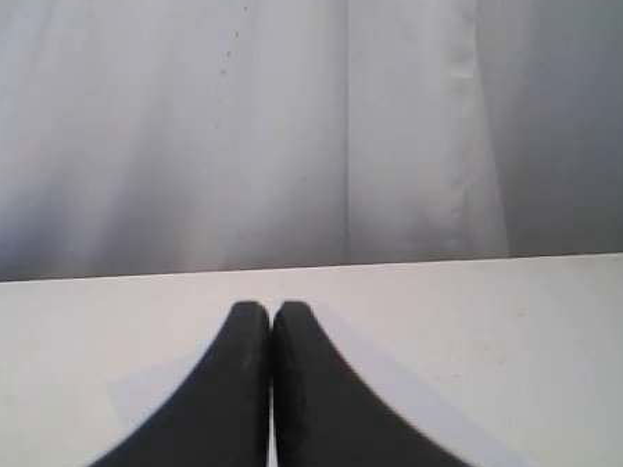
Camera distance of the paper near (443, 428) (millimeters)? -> 465
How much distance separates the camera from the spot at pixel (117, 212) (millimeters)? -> 812
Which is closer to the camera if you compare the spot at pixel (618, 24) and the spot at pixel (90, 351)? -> spot at pixel (90, 351)
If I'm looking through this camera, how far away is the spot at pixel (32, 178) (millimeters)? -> 802
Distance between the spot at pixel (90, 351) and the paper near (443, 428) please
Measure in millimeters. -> 310
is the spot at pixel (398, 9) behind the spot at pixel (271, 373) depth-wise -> Yes.
